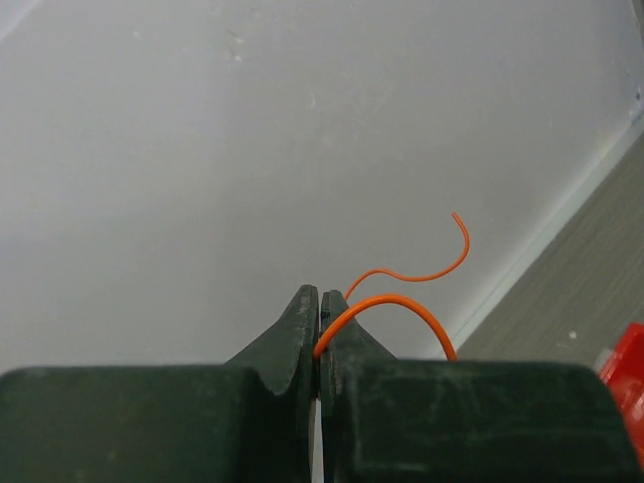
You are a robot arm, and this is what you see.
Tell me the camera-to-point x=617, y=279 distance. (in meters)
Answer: Looks like 0.515 m.
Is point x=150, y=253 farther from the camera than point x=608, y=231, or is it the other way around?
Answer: That would be point x=608, y=231.
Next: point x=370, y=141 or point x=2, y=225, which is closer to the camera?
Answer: Point x=2, y=225, I think.
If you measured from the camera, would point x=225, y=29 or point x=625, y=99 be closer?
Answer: The closer one is point x=225, y=29.
